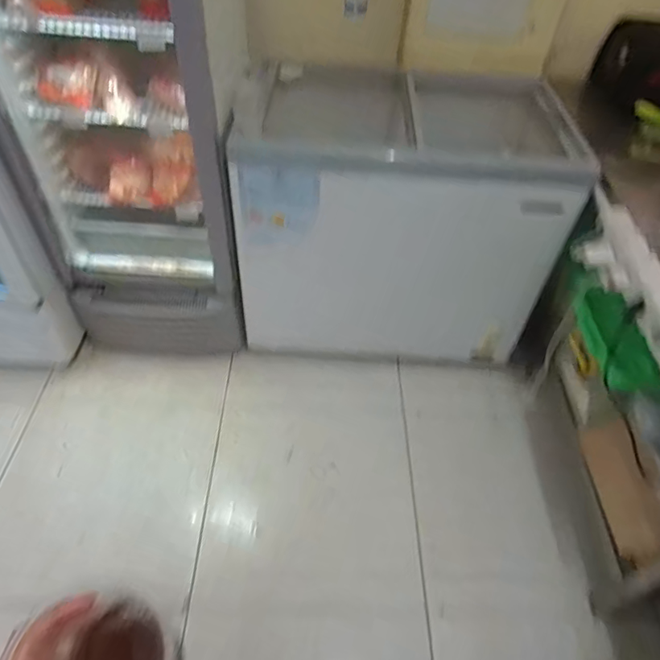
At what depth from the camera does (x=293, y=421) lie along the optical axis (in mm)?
1648

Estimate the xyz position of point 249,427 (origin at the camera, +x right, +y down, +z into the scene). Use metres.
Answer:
(-0.264, 0.322, 1.641)

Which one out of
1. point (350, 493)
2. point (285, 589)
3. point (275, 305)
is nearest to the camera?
point (285, 589)

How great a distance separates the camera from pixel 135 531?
4.611 feet

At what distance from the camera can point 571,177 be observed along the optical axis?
125.0 cm

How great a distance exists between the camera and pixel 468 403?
5.640 ft

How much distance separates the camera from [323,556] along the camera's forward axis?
1.359m

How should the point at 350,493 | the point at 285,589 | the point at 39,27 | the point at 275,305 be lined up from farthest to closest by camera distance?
the point at 275,305 → the point at 350,493 → the point at 285,589 → the point at 39,27

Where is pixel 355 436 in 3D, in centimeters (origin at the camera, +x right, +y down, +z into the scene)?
(8.0, 33.6, 156.9)

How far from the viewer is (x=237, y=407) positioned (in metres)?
1.680

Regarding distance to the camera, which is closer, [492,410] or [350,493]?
[350,493]

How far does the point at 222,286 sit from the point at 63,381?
662 millimetres

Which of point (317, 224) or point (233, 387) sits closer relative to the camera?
point (317, 224)

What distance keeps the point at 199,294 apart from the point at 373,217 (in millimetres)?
630

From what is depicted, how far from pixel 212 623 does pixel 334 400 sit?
0.722 meters

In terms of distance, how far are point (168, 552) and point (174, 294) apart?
0.790m

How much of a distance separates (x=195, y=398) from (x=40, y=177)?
79.5 centimetres

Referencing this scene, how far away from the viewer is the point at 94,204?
1456 millimetres

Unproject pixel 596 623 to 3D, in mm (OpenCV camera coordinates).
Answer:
(671, 738, 1253)

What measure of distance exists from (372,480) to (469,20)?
1.414m

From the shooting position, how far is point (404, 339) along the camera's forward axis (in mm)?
1719

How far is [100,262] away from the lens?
5.129 feet

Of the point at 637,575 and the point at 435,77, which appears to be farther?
the point at 435,77
